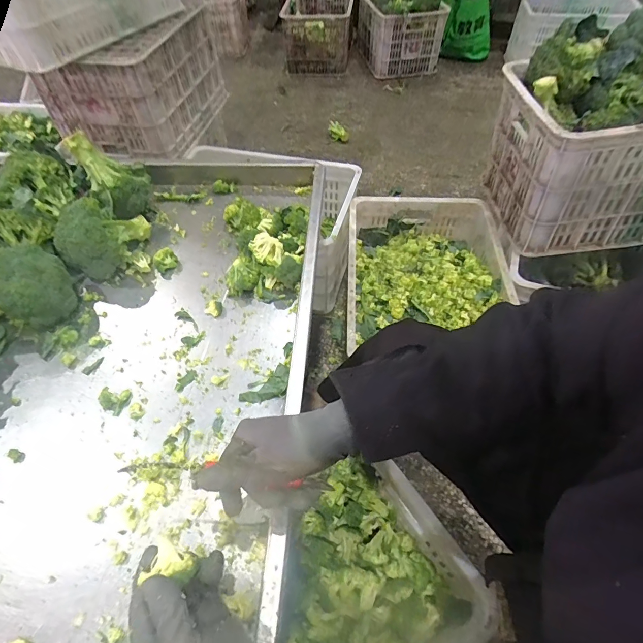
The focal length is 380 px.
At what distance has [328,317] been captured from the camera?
3.697 ft

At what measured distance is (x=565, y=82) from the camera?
793 millimetres

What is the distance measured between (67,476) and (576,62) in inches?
44.24

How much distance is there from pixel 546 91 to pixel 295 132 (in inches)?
43.46

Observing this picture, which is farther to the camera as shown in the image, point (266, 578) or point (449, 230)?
point (449, 230)

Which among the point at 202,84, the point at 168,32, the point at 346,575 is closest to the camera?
the point at 346,575

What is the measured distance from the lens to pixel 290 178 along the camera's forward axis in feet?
2.661

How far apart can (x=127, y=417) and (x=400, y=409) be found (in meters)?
0.390

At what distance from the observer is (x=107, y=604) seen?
388 mm

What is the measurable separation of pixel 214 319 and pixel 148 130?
2.269ft

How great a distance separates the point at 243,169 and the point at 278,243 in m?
0.248

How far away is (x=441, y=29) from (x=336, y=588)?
2.087 m

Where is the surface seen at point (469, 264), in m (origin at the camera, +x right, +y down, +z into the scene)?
(0.346, -0.131, 0.910)

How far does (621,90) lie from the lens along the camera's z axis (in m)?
0.815

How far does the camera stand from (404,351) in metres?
0.415

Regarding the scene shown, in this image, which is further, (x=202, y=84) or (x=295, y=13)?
(x=295, y=13)

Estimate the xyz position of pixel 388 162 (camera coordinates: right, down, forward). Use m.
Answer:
(0.277, -0.654, 1.618)

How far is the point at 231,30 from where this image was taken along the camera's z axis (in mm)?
1929

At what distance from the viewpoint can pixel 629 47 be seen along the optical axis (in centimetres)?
76.9

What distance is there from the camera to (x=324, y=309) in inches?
43.87

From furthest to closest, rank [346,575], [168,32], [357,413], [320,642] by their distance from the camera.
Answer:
[168,32]
[346,575]
[320,642]
[357,413]

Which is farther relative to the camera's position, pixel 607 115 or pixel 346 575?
pixel 607 115

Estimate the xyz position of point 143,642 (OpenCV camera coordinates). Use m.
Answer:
(-0.136, 0.246, 0.276)
